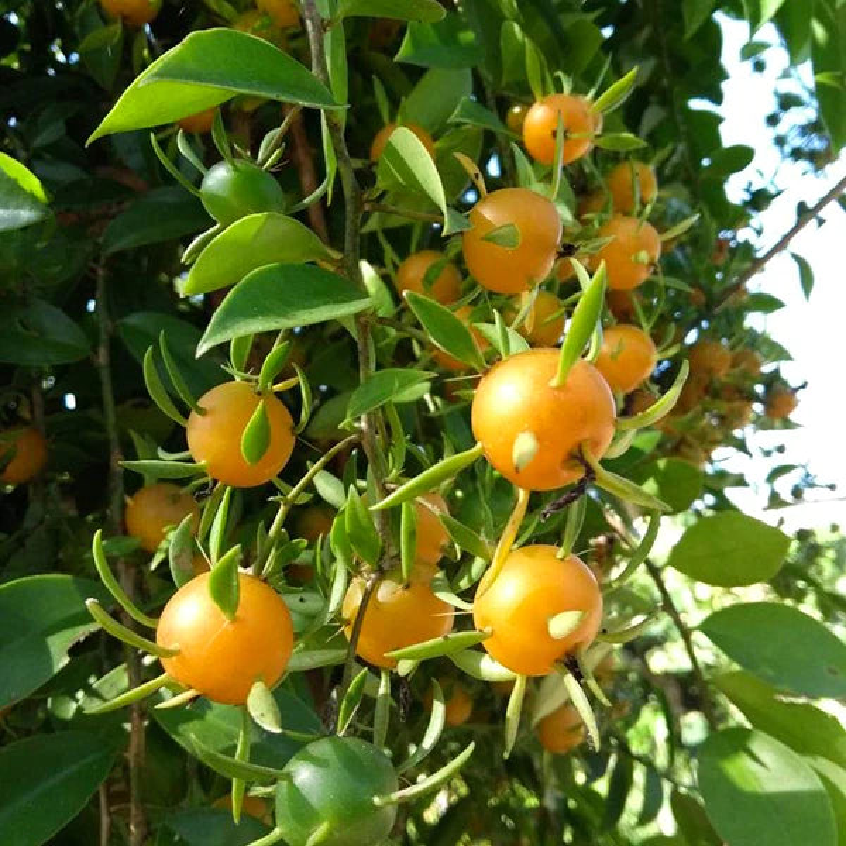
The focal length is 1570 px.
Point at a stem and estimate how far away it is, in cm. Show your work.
Pixel: (121, 567)
Edges: (100, 262), (143, 842)
Apparent size = √((143 − 100)² + (842 − 262)²) = 582 px
Real size ≈ 12.1 cm
Depth = focal length × real size ÷ apparent size = 1570 × 12.1 ÷ 582 = 32.6 cm
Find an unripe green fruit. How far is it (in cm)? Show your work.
Pixel: (240, 191)
Edges: (200, 189), (284, 193)
Apparent size = √((284 − 200)² + (193 − 189)²) = 84 px
Real size ≈ 1.3 cm
Depth = focal length × real size ÷ apparent size = 1570 × 1.3 ÷ 84 = 24.3 cm
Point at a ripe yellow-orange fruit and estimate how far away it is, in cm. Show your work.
Pixel: (542, 418)
Edges: (471, 409), (614, 427)
Apparent size = √((614 − 471)² + (427 − 409)²) = 144 px
Real size ≈ 1.9 cm
Depth = focal length × real size ÷ apparent size = 1570 × 1.9 ÷ 144 = 20.7 cm
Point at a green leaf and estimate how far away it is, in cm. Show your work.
Pixel: (210, 82)
Edges: (95, 130), (301, 65)
Apparent size = √((301 − 95)² + (130 − 65)²) = 216 px
Real size ≈ 3.1 cm
Depth = focal length × real size ÷ apparent size = 1570 × 3.1 ÷ 216 = 22.5 cm
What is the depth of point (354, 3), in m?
0.245
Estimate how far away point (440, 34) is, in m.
0.328
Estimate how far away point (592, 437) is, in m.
0.203
